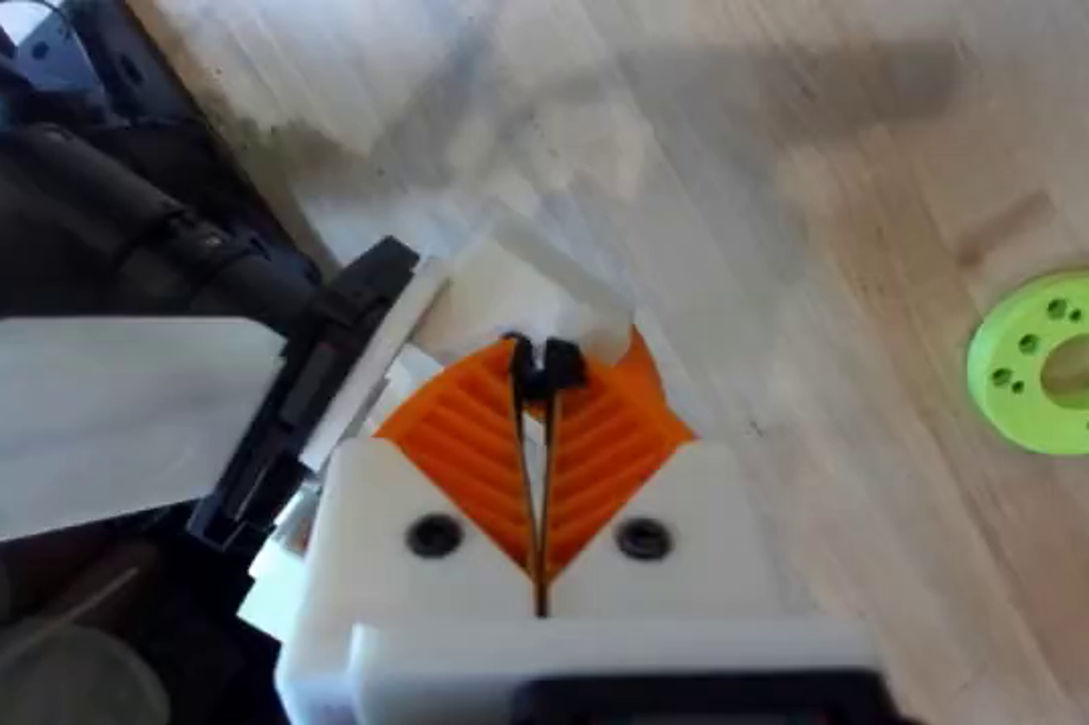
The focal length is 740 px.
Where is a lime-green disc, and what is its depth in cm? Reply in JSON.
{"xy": [1065, 347], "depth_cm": 35.3}
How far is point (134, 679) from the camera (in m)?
1.27
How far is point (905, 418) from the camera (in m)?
0.38
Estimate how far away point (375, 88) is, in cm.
37.7
